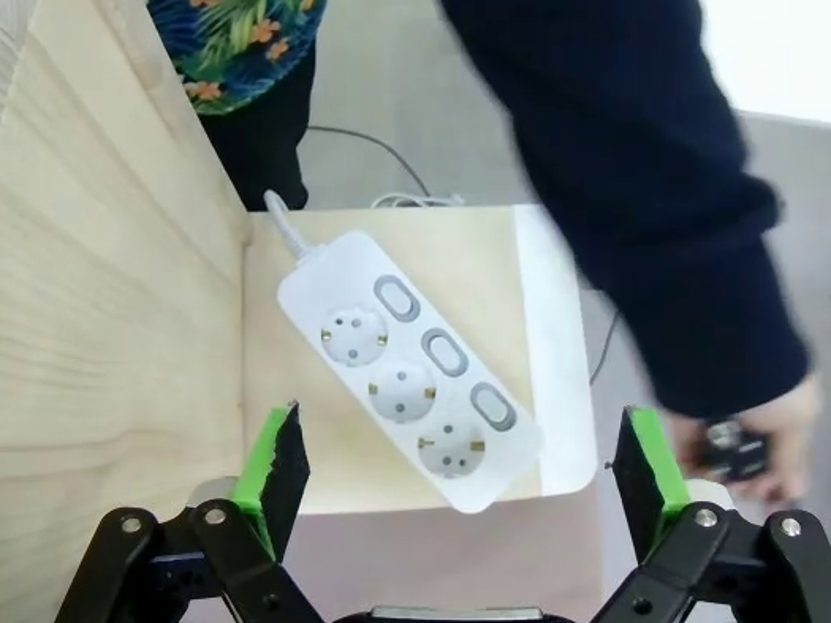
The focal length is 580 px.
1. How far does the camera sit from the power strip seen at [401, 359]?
The distance from the camera to the power strip seen at [401, 359] is 32.4 cm.
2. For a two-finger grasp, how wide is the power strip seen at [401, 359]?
The span of the power strip seen at [401, 359] from edge to edge is 6.8 cm.
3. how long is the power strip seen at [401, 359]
Lengthwise, the power strip seen at [401, 359] comes in at around 17.9 cm.
